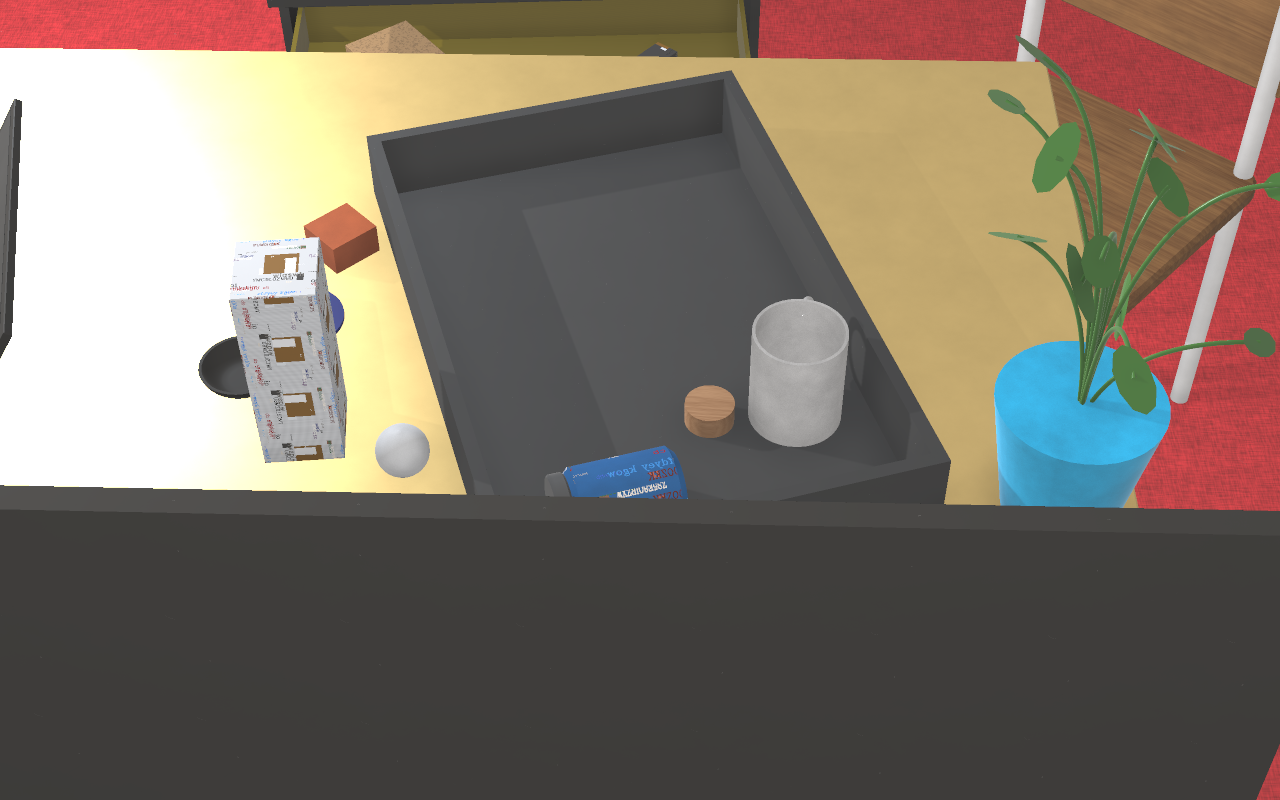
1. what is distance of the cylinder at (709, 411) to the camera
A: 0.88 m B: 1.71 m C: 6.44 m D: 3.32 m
B
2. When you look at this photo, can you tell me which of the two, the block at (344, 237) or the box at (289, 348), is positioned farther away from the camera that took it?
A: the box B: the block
B
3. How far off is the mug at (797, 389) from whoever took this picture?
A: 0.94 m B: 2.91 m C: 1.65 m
C
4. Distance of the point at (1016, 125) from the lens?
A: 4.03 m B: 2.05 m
B
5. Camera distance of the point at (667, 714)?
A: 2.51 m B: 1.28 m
B
